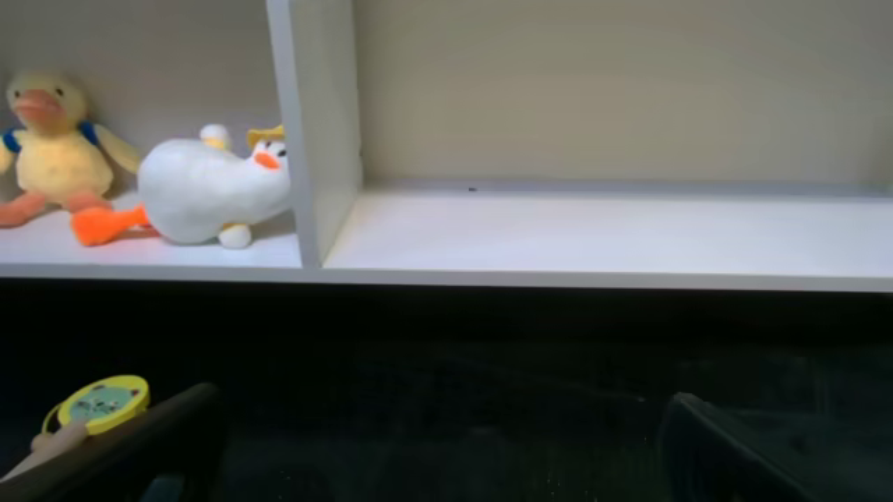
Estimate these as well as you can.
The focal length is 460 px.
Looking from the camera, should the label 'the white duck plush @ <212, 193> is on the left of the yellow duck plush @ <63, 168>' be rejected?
yes
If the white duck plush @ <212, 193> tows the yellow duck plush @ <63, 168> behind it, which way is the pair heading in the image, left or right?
right
